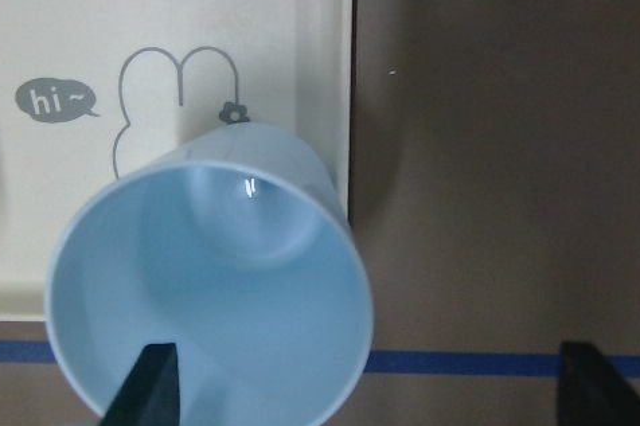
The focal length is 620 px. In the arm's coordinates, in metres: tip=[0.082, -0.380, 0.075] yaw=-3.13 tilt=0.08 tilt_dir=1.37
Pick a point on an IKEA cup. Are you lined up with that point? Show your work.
IKEA cup: pixel (217, 250)
Going straight down, the gripper lands at: (364, 248)
Offset right in the picture: about -0.053 m
Offset up in the picture: about 0.003 m
Picture right, in the arm's axes = (cos(yaw), sin(yaw)) = (cos(-3.13), sin(-3.13)) = (-1.000, -0.012)
Picture up, in the arm's axes = (-sin(yaw), cos(yaw)) = (0.012, -1.000)
Move = offset right * picture right + offset up * picture up = -0.053 * (-1.000, -0.012) + 0.003 * (0.012, -1.000) = (0.053, -0.002) m
Goal = tip + move = (0.082, -0.380) + (0.053, -0.002) = (0.135, -0.382) m
Length of the move = sqrt(0.053^2 + (-0.002)^2) = 0.053 m
Lined up (within 0.02 m)? 0.053 >= 0.02, so no
